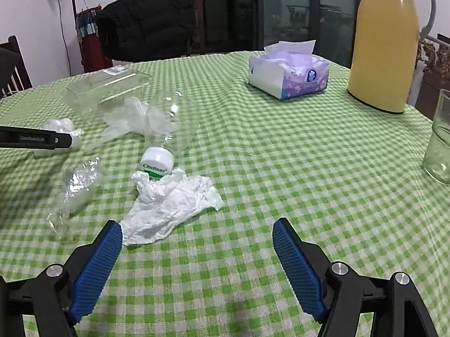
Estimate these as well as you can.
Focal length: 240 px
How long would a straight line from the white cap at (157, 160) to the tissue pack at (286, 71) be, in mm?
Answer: 257 millimetres
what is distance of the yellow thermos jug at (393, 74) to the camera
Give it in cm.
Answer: 30.0 centimetres
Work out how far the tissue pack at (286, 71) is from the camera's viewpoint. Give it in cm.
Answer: 34.2 centimetres
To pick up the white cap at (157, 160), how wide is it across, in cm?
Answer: 3.2 centimetres
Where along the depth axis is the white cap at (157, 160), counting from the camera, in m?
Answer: 0.221 metres
